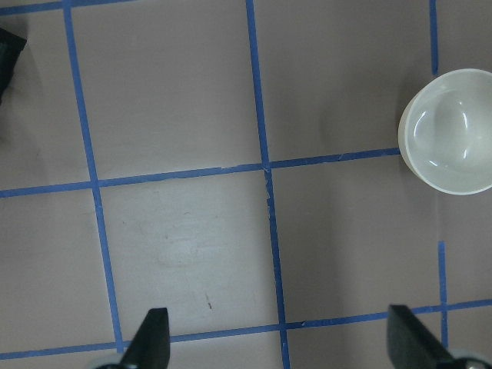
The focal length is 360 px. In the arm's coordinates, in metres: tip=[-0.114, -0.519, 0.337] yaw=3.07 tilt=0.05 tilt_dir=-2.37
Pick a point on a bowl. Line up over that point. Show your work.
Bowl: at (444, 130)
Where the gripper would land: (251, 207)
Offset right in the image ~ 0.269 m
Offset up in the image ~ 0.102 m
Image right, in the arm's axes = (cos(yaw), sin(yaw)) = (cos(3.07), sin(3.07)) = (-0.997, 0.072)
Image up, in the arm's axes = (-sin(yaw), cos(yaw)) = (-0.072, -0.997)
Move = offset right * image right + offset up * image up = 0.269 * (-0.997, 0.072) + 0.102 * (-0.072, -0.997) = (-0.276, -0.082) m
Goal = tip + move = (-0.114, -0.519) + (-0.276, -0.082) = (-0.390, -0.601) m
Length of the move = sqrt((-0.276)**2 + (-0.082)**2) = 0.288 m
Already lined up (within 0.02 m)? 0.288 >= 0.02, so no
